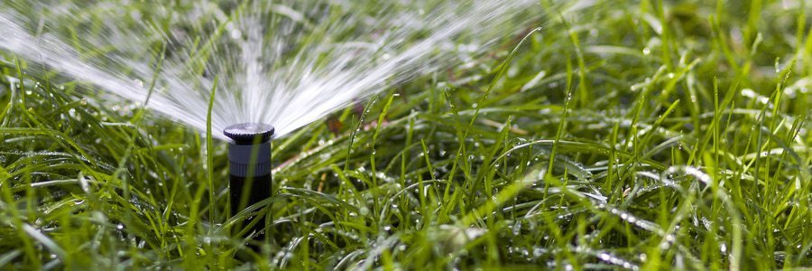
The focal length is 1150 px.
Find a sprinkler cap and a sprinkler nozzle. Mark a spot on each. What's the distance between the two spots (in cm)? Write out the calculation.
Sprinkler cap: pixel (249, 133), depth ≈ 66.0 cm
Sprinkler nozzle: pixel (249, 167), depth ≈ 66.6 cm
Offset in the image plane ≈ 2.0 cm
Depth offset = 66.6 - 66.0 = 0.6 cm
Distance = sqrt(offset in the image plane^2 + depth offset^2) = sqrt(2.0^2 + 0.6^2) = 2.1 cm
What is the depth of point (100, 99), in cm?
81.7
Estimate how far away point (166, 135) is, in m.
0.847
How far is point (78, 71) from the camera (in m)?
0.817
